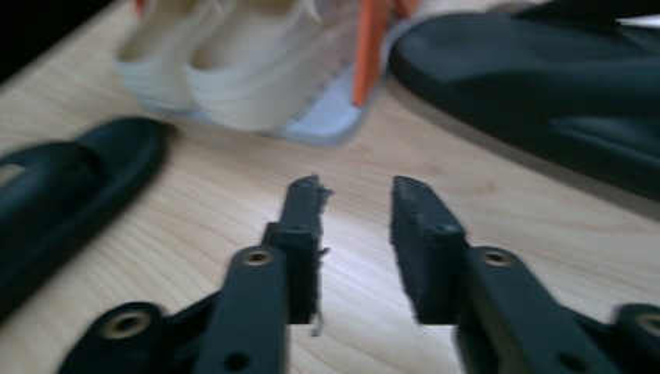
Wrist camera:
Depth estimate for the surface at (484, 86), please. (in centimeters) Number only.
19.1
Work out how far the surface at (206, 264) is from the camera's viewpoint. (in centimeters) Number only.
21.0
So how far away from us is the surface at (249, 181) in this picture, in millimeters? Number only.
240
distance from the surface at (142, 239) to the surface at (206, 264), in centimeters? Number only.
6.0
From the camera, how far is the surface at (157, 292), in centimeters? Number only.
20.7
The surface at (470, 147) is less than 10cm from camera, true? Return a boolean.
false
